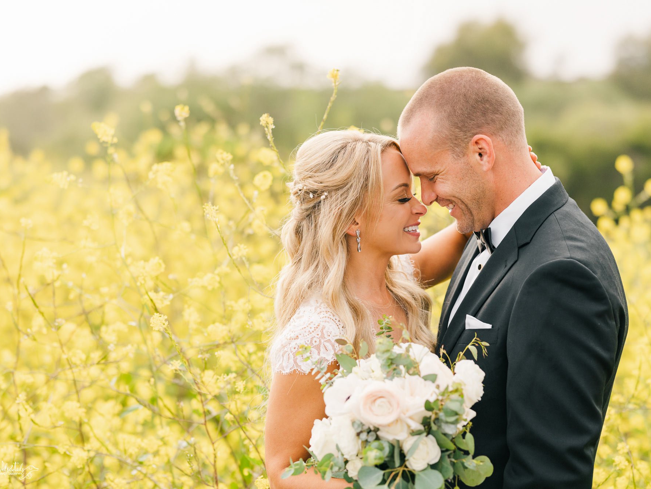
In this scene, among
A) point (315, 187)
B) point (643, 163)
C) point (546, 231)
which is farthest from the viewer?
point (643, 163)

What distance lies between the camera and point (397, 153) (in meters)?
2.35

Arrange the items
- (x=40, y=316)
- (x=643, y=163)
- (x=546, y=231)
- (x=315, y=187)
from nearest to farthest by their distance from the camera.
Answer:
1. (x=546, y=231)
2. (x=315, y=187)
3. (x=40, y=316)
4. (x=643, y=163)

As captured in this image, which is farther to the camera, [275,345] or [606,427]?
[606,427]

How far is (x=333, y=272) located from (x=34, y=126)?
11491mm

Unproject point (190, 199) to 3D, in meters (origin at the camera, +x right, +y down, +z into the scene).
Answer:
(-1.50, -0.50, 6.36)

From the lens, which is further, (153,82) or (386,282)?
(153,82)

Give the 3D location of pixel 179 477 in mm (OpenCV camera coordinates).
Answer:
(-878, 1400, 3431)

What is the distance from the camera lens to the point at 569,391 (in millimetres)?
1571

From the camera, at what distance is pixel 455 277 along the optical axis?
2.51 metres

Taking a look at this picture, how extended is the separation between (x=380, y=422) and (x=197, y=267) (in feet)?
13.9

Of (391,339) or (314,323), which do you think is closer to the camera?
(391,339)

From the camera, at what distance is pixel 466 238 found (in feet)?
9.40

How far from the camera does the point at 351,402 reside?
1.36m

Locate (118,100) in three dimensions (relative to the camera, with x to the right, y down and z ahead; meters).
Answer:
(-4.04, -2.81, 11.17)

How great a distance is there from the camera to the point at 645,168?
9789 mm

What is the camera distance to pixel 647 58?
11.8 m

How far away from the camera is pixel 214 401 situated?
11.0ft

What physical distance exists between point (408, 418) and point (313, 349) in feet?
2.39

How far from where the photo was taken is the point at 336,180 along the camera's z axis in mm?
2273

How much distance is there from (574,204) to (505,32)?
1236 centimetres

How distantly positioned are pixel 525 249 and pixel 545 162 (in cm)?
857

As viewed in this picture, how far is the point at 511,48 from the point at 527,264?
12477mm
